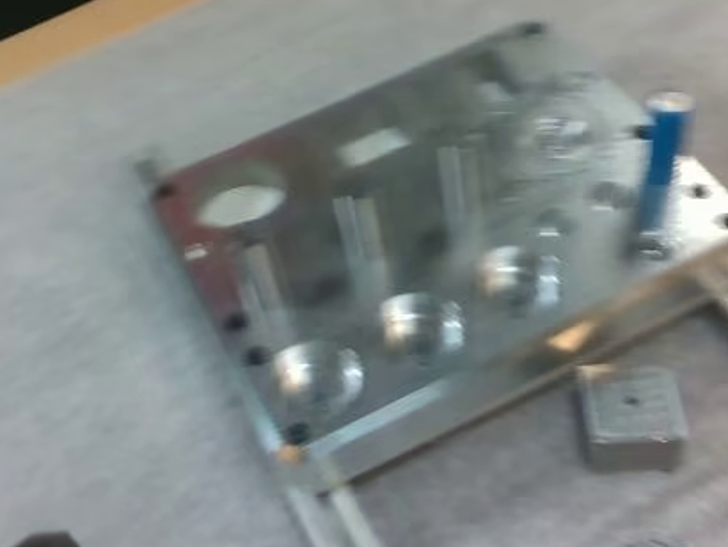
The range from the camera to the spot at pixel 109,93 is 68.8 centimeters.
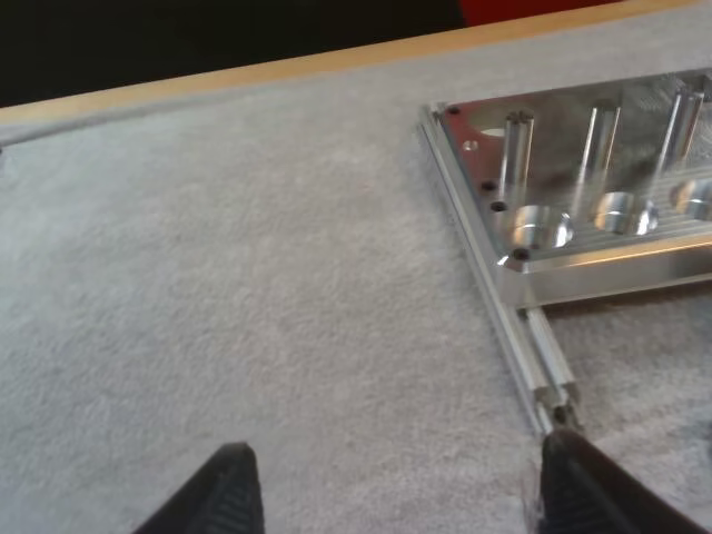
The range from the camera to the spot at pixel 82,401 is 41.0 centimeters.
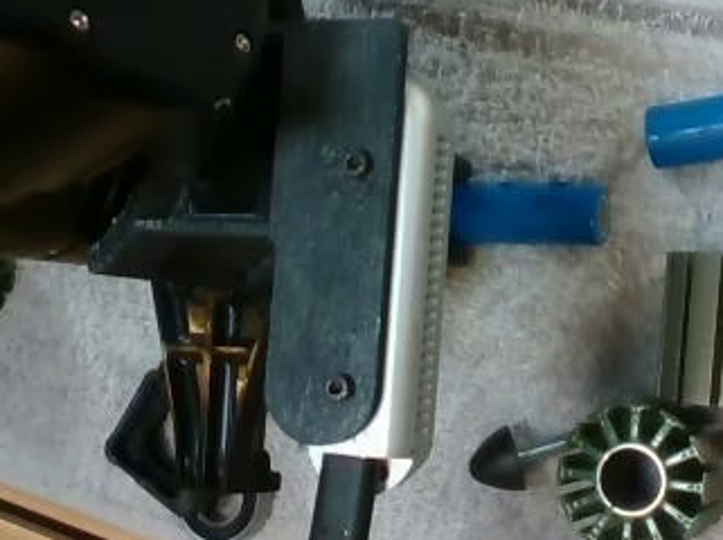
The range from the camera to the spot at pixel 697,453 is 34.6 centimeters.
